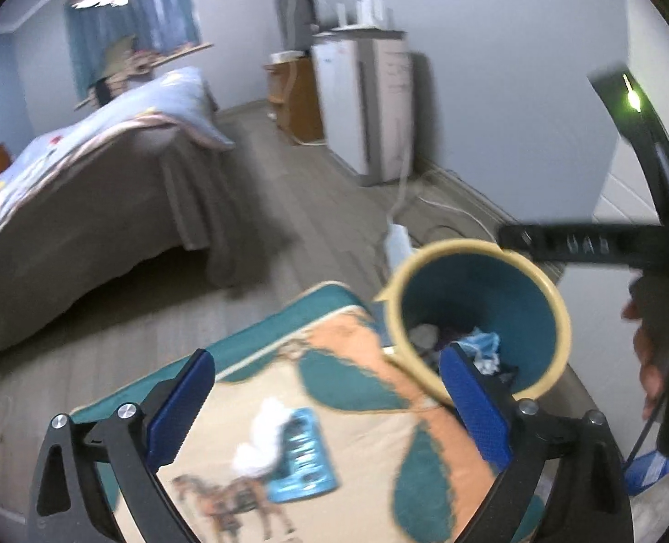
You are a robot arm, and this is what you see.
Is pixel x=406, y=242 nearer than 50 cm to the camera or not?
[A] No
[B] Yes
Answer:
[A] No
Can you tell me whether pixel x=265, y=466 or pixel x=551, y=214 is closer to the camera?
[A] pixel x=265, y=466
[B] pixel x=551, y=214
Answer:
[A] pixel x=265, y=466
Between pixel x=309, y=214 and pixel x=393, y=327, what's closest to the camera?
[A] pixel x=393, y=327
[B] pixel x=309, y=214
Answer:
[A] pixel x=393, y=327
